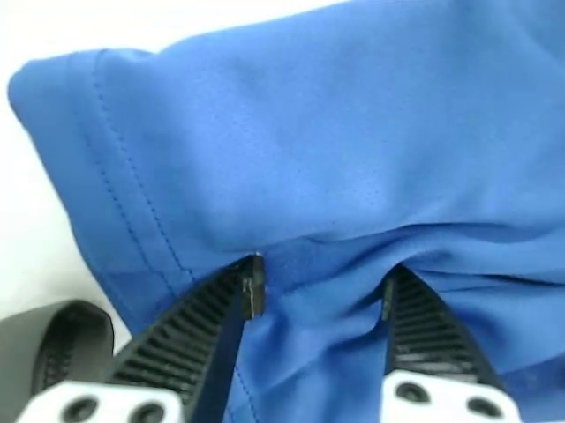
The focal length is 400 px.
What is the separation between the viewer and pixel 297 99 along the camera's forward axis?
8.5 cm

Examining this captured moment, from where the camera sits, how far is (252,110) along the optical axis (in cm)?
8.4

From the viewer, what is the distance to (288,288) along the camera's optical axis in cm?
10.7

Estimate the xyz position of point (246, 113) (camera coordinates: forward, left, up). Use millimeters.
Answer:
(84, 7, 21)

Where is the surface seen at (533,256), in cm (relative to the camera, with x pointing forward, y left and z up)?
(10.0, -6.3, -1.1)

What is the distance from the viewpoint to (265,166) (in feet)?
0.283

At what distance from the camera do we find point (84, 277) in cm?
12.2

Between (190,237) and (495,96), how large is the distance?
75mm

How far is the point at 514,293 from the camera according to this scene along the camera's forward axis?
10.5cm

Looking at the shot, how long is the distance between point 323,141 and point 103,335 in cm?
9.2

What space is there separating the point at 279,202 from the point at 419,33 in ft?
0.152

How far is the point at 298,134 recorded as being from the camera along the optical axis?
8.7 cm

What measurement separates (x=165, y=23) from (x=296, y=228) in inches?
2.37

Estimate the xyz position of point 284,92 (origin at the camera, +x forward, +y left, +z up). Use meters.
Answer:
(0.084, -0.001, 0.025)

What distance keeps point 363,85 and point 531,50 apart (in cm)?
3.7

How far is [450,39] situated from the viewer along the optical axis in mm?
85

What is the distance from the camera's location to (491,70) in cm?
8.8

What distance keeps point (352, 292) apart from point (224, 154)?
5.0 cm
